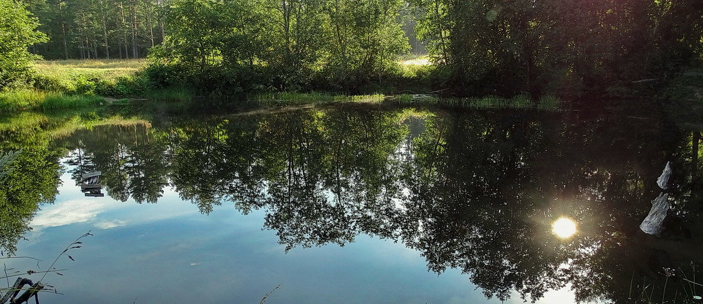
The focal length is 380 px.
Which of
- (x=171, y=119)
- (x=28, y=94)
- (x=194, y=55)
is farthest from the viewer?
(x=194, y=55)

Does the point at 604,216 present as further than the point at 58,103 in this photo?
No

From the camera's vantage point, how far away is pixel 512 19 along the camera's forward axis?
22.0 metres

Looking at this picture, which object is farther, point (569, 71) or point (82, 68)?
point (82, 68)

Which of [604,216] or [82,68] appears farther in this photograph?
[82,68]

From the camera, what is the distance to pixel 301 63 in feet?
93.3

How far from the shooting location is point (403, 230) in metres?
5.47

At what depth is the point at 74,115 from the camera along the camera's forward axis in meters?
18.5

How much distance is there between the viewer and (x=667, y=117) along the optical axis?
1541 centimetres

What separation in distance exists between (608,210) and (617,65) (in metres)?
18.3

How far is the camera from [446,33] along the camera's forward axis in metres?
25.8

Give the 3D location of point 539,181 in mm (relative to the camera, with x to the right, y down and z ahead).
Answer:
(3627, 577, 7426)

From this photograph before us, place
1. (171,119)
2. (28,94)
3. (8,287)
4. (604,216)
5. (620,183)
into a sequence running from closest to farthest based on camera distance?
(8,287) → (604,216) → (620,183) → (171,119) → (28,94)

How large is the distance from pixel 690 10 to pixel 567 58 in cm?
596

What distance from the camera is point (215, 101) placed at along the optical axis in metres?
26.7

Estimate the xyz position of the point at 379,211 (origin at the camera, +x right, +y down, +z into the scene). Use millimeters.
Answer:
(452, 960, 6238)

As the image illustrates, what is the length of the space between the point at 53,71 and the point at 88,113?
12.0 meters

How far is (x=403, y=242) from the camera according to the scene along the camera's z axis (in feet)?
16.7

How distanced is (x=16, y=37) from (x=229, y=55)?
11926 millimetres

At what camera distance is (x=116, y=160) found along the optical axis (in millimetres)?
9602

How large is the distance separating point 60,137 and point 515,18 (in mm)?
22296

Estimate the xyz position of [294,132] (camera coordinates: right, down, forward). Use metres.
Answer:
(-2.00, -0.68, 13.43)

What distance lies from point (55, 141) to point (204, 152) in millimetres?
5291
